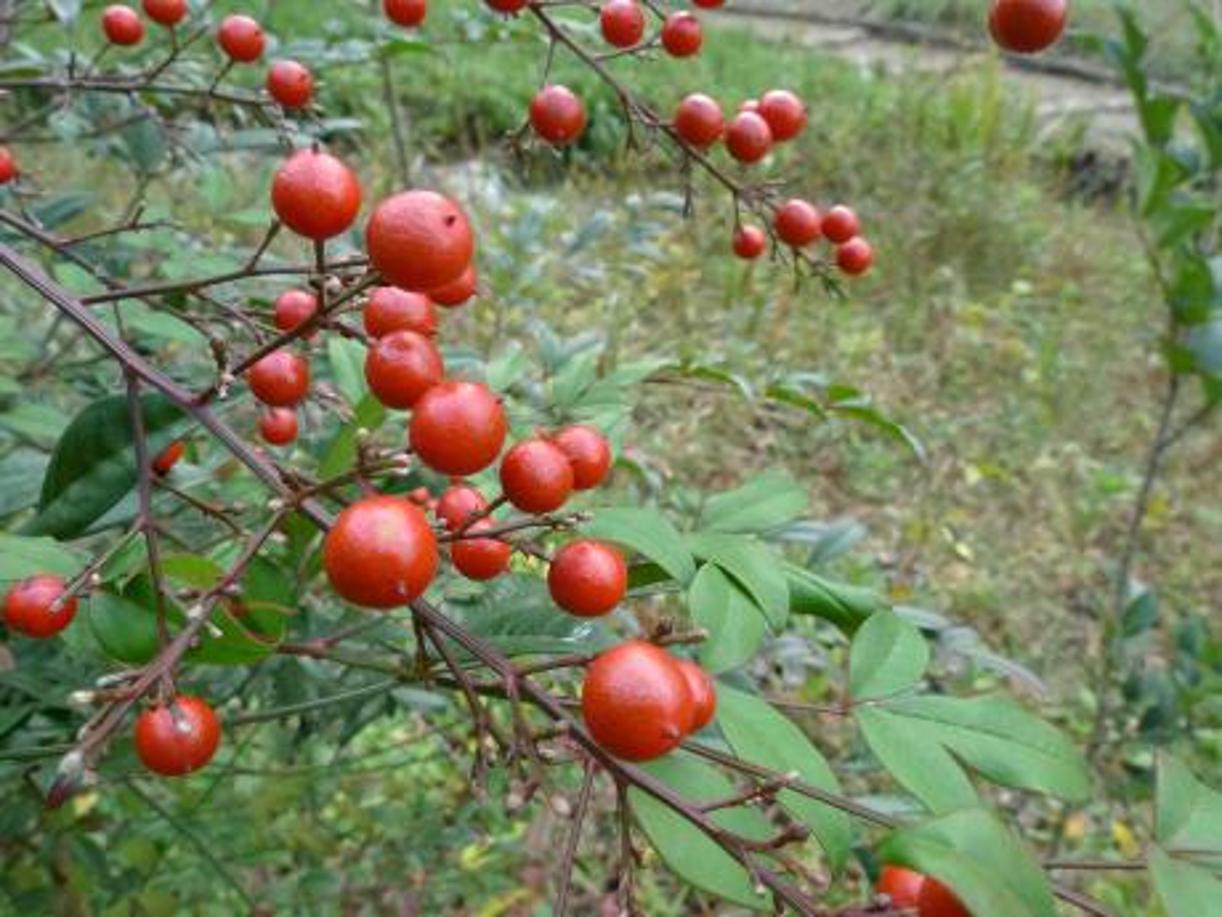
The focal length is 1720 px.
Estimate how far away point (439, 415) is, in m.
0.125
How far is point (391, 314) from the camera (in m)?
0.142
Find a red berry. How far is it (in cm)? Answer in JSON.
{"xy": [381, 554], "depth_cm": 11.6}
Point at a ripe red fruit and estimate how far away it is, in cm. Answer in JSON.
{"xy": [636, 703], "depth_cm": 11.6}
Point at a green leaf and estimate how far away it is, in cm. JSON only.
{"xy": [787, 758], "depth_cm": 12.9}
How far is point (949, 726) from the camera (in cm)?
13.5
